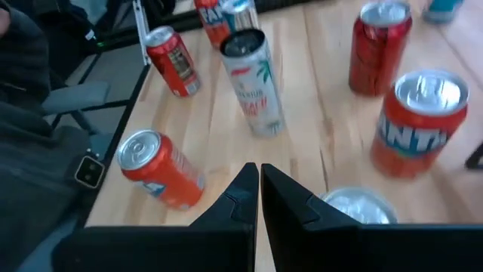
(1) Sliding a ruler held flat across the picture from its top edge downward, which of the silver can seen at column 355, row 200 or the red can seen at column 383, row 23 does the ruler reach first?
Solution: the red can
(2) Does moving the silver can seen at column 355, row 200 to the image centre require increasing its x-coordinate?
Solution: no
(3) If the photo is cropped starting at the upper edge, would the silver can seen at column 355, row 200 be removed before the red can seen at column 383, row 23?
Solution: no
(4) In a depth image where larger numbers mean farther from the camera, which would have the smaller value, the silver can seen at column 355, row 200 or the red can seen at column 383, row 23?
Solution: the silver can
